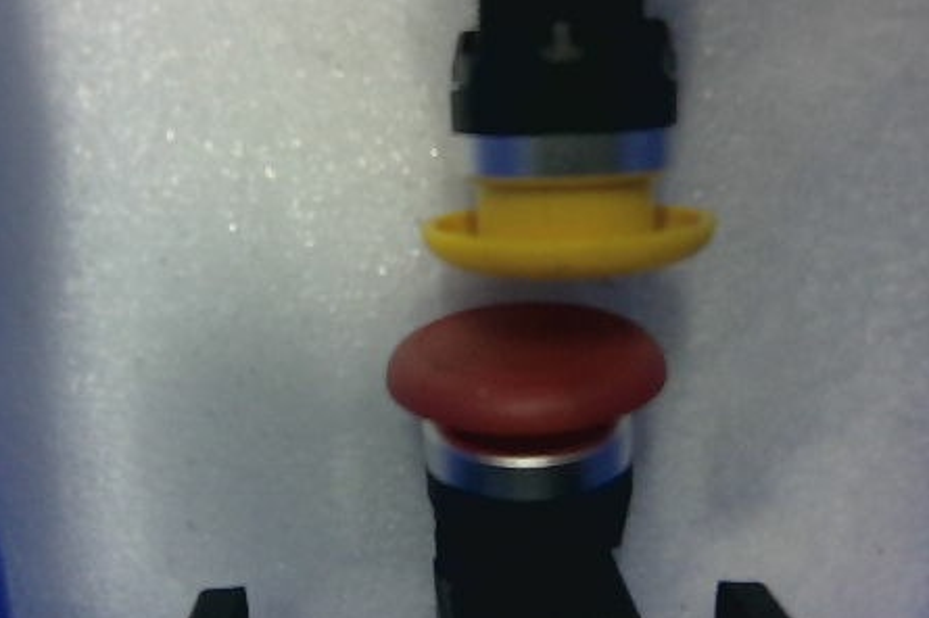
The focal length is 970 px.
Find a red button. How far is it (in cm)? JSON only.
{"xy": [533, 370], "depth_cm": 12.8}
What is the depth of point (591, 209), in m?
0.121
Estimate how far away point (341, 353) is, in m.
0.156
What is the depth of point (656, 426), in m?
0.162
